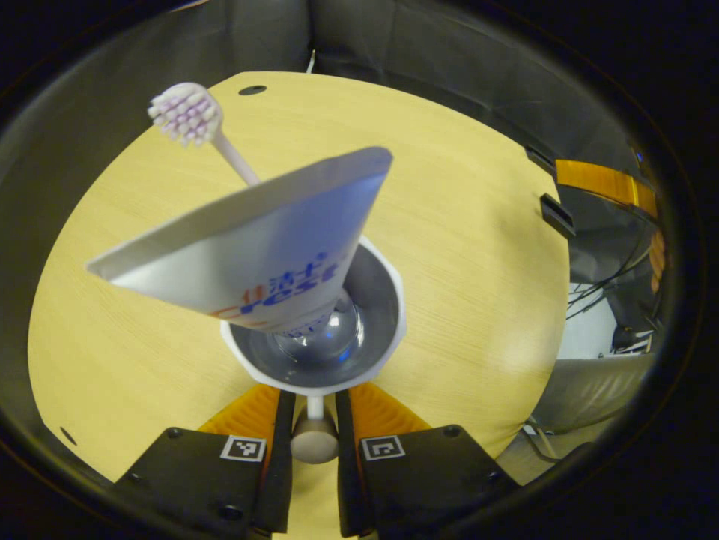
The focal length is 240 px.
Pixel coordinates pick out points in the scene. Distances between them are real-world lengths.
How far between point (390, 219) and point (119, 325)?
369mm

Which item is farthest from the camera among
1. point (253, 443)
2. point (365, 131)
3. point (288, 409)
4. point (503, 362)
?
point (365, 131)

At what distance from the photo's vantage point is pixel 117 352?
0.164 meters

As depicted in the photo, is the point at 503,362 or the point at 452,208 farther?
the point at 452,208

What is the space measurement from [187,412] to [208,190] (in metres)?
0.319

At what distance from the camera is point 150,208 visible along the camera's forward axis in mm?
239

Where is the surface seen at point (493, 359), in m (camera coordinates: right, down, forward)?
(0.157, 0.111, 0.225)

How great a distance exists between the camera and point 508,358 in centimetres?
22.7

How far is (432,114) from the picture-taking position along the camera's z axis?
385 mm

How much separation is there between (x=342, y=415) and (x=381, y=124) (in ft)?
1.455

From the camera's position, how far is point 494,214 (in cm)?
30.2

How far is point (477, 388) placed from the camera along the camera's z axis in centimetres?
21.2

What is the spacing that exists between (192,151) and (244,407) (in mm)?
425

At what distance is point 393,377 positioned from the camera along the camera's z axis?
206 millimetres

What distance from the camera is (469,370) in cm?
21.8

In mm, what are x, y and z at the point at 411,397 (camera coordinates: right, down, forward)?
(57, 139, 200)

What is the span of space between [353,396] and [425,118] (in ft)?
1.668

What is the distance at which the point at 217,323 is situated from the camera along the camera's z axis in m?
0.203

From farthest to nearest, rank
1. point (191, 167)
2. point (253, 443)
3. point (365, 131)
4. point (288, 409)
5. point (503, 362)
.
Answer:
point (365, 131) > point (191, 167) > point (503, 362) > point (288, 409) > point (253, 443)

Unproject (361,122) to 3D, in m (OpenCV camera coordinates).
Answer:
(0.017, -0.287, 0.343)

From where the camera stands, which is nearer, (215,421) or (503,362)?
(215,421)

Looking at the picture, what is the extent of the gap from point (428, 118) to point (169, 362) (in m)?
0.606

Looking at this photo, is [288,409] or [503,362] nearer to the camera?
[288,409]
